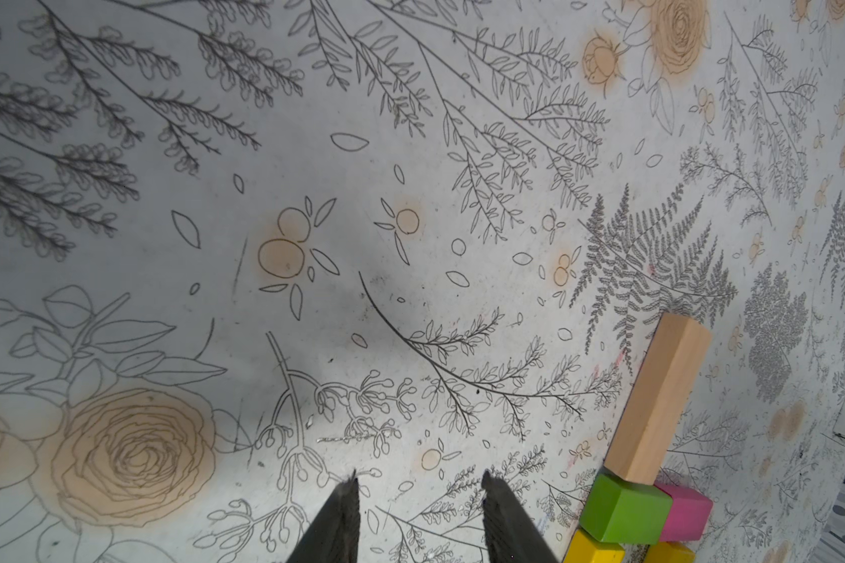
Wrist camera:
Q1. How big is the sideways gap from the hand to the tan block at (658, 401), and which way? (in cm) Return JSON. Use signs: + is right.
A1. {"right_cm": 12.9}

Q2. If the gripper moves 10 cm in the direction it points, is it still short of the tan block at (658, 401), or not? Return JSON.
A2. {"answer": false}

